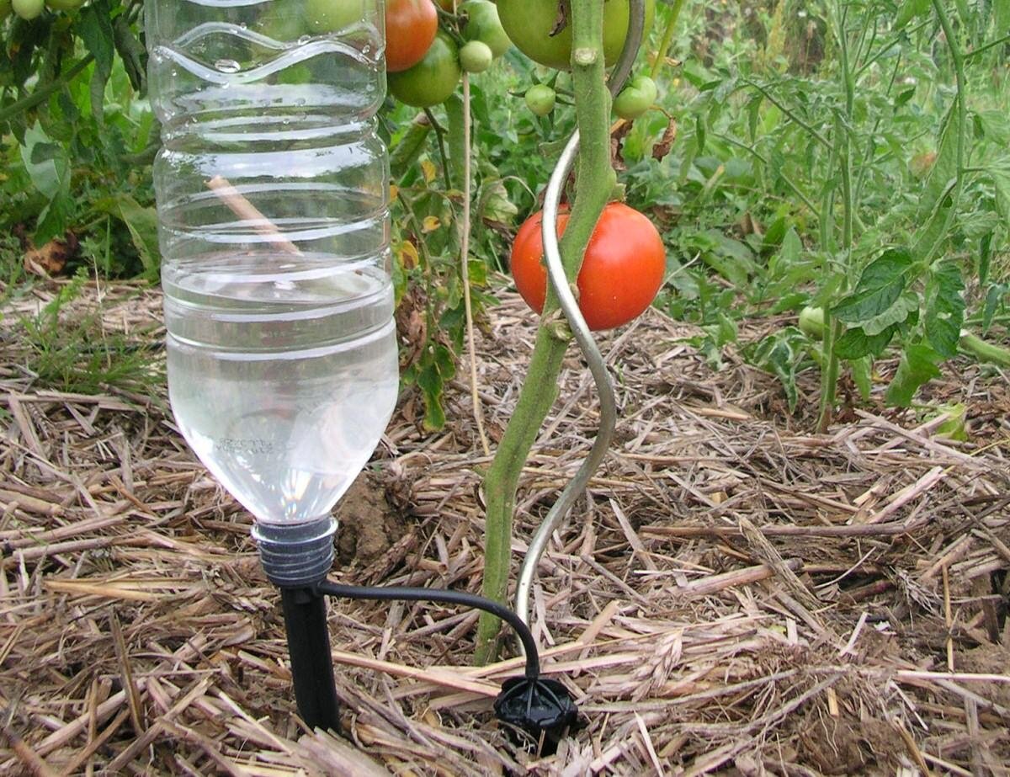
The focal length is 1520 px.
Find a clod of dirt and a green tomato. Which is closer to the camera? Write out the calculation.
Clod of dirt: pixel (365, 523), depth ≈ 80.7 cm
Green tomato: pixel (428, 76), depth ≈ 72.7 cm
Depths: 72.7 < 80.7
Closer: green tomato
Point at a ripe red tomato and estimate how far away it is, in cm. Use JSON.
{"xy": [604, 267], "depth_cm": 63.4}
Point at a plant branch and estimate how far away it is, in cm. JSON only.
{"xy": [465, 258], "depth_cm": 84.8}
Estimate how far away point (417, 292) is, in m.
0.92
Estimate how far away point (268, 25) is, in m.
0.66
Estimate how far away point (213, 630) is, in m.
0.72
